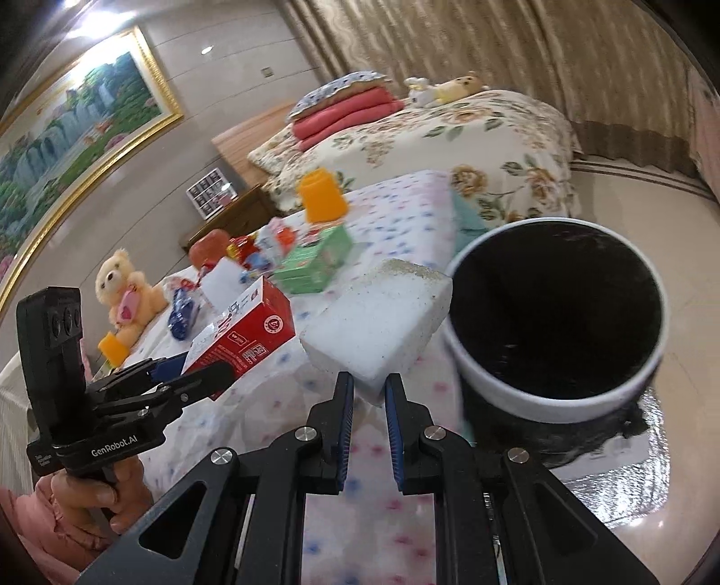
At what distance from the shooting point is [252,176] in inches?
58.59

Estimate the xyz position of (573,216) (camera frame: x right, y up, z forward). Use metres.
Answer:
(0.621, 0.277, 0.625)

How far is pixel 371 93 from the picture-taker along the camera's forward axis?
3.560 feet

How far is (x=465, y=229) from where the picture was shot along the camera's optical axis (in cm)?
46.2

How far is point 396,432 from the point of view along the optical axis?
0.269 ft

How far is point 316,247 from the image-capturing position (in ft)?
0.895

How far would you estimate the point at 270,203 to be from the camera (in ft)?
4.738

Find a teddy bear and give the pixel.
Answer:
[126,292]

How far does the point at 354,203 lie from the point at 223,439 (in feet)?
1.182

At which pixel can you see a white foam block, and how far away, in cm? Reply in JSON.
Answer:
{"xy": [383, 319], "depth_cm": 12.7}

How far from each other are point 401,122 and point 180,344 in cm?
107.5

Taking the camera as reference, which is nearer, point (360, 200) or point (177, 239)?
point (360, 200)

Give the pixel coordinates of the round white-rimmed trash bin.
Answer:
(558, 315)

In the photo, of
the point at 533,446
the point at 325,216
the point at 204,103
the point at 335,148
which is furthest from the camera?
the point at 204,103

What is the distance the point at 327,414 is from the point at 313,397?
0.317 feet

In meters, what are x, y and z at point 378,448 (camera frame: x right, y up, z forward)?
(0.007, -0.076, 0.136)

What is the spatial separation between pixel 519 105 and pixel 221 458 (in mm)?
1182

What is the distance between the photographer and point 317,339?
5.04 inches

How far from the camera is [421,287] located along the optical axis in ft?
0.454

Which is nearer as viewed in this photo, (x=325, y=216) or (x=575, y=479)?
(x=575, y=479)
